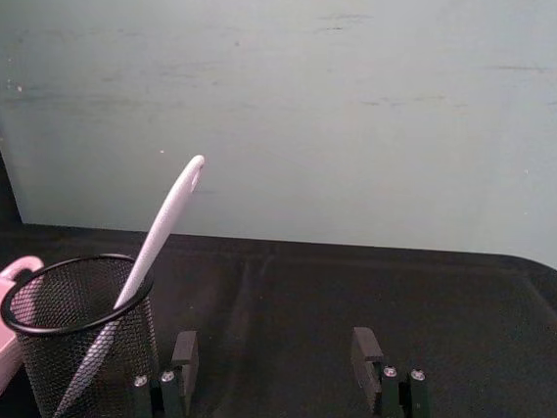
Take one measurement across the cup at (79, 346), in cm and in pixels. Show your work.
Actual size ≈ 7.9 cm
Opposite edges: (22, 351), (154, 341)
Size in the image = √((154 − 22)² + (351 − 341)²) = 132 px
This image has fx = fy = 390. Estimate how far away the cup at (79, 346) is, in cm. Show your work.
Depth = focal length × actual size / size in the image = 390 × 7.9 / 132 = 23.3 cm
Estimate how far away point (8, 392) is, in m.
0.30
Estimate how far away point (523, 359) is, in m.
0.32
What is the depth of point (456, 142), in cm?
71.1
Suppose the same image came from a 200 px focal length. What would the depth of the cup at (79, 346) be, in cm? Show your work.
Depth = focal length × actual size / size in the image = 200 × 7.9 / 132 = 12.0 cm
